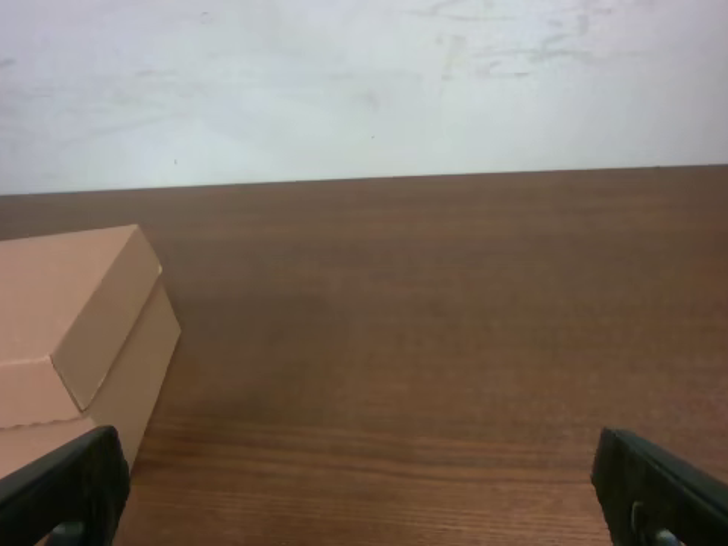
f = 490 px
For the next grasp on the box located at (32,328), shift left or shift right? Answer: Left.
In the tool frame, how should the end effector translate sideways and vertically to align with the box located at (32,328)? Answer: 17.1 cm left and 5.9 cm down.
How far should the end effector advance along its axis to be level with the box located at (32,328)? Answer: 14.2 cm.
